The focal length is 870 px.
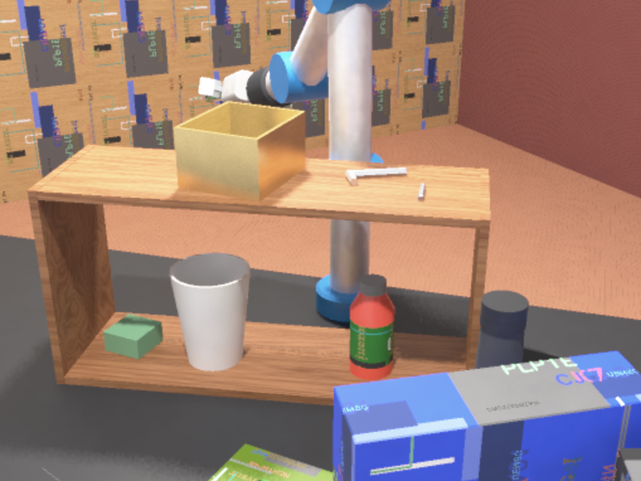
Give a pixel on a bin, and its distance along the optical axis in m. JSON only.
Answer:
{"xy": [241, 156], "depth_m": 0.870}

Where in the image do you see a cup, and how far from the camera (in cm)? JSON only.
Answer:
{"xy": [212, 307], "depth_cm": 96.1}

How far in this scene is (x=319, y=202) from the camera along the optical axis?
34.72 inches

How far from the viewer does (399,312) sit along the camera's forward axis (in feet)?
3.765

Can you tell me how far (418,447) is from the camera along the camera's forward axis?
1.499 feet

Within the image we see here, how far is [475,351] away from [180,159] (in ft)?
1.198

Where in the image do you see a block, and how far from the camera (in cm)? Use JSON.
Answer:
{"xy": [132, 336], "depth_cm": 102.6}

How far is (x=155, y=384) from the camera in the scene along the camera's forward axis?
0.983m

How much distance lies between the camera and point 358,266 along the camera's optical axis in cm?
110.9

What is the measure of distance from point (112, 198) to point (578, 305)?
2149mm

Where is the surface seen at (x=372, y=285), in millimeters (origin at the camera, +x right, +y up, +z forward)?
(57, -49, 949)

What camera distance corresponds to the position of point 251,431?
0.917 m

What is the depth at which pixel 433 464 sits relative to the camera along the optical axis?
464mm

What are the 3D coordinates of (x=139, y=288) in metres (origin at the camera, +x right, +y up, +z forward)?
(-0.248, -0.067, 1.215)

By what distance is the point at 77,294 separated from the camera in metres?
1.019

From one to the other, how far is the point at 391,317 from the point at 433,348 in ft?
0.368

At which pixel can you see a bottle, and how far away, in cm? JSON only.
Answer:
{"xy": [372, 330], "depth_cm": 95.8}
